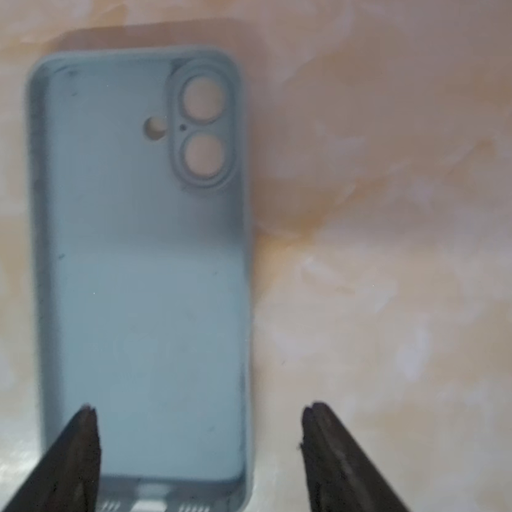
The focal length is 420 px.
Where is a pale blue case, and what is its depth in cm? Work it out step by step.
Pixel: (140, 231)
Opposite edges: (36, 290), (249, 280)
Size in the image = √((249 - 36)² + (290 - 280)²) = 213 px
Real size ≈ 7.5 cm
Distance = focal length × real size / size in the image = 420 × 7.5 / 213 = 14.8 cm
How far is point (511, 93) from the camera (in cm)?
13.1
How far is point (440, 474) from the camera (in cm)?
14.1
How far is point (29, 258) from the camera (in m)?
0.15
